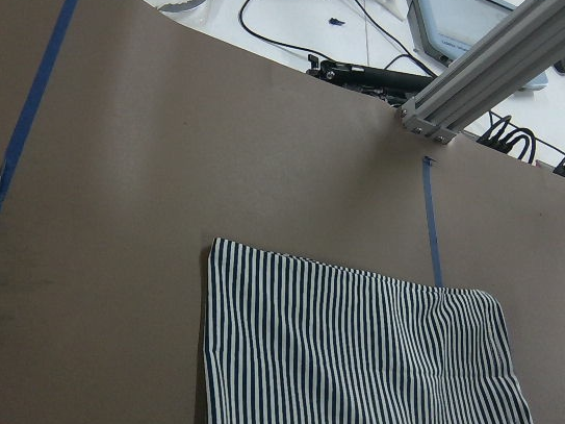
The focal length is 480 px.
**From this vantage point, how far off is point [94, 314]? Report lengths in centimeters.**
33.0

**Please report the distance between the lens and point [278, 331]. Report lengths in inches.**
15.3

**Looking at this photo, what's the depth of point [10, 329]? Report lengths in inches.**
11.9

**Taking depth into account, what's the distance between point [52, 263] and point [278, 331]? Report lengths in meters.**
0.177

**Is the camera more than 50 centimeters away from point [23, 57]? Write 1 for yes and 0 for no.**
0

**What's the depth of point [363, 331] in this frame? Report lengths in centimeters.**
42.4

